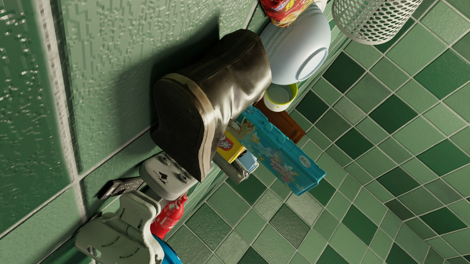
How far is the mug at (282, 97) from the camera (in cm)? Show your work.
Opposite edges: (263, 96), (296, 96)
Real size across the view: about 8.8 cm
Size in pixels = 296 - 263 = 33 px
Focal length: about 340 px
Distance from the camera = focal length * real size / size in pixels = 340 * 8.8 / 33 = 90.7 cm
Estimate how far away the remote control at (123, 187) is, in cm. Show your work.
Opposite edges: (98, 193), (143, 181)
Real size across the view: about 7.2 cm
Size in pixels = sqrt((143 - 98)^2 + (193 - 181)^2) = 47 px
Distance from the camera = focal length * real size / size in pixels = 340 * 7.2 / 47 = 52.1 cm
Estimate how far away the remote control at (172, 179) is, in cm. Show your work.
Opposite edges: (149, 158), (180, 196)
Real size across the view: about 8.1 cm
Size in pixels = sqrt((180 - 149)^2 + (196 - 158)^2) = 49 px
Distance from the camera = focal length * real size / size in pixels = 340 * 8.1 / 49 = 56.2 cm
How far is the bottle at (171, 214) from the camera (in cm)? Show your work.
Opposite edges: (186, 195), (153, 234)
Real size across the view: about 10.9 cm
Size in pixels = sqrt((186 - 153)^2 + (234 - 195)^2) = 51 px
Distance from the camera = focal length * real size / size in pixels = 340 * 10.9 / 51 = 72.7 cm
